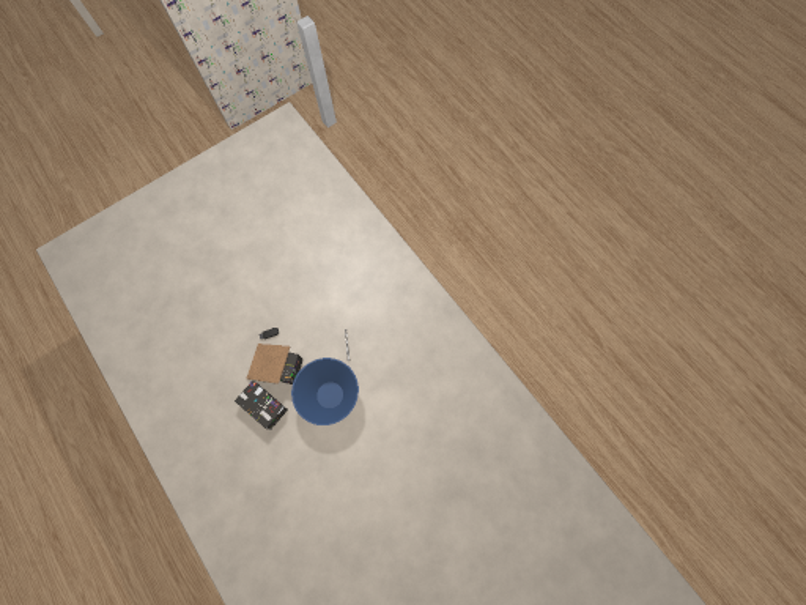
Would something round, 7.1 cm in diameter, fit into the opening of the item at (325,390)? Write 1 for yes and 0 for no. 1
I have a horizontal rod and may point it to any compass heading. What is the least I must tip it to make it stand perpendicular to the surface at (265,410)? About 90 degrees
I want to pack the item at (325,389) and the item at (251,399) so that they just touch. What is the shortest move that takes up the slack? About 3.8 cm
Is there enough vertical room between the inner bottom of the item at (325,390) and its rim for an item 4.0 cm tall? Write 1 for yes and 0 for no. 1
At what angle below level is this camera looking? About 71 degrees
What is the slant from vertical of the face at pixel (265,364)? About 57 degrees
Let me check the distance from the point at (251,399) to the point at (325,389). About 16.8 cm
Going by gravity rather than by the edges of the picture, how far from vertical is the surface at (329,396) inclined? About 90 degrees
